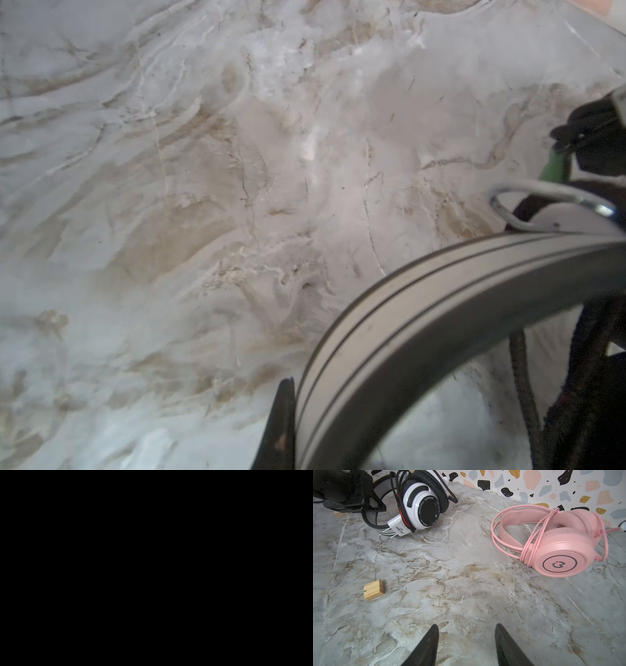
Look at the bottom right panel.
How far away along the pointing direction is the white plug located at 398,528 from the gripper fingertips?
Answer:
That'd be 20.8 centimetres.
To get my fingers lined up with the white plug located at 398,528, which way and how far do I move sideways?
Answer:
15.6 centimetres to the left, roughly.
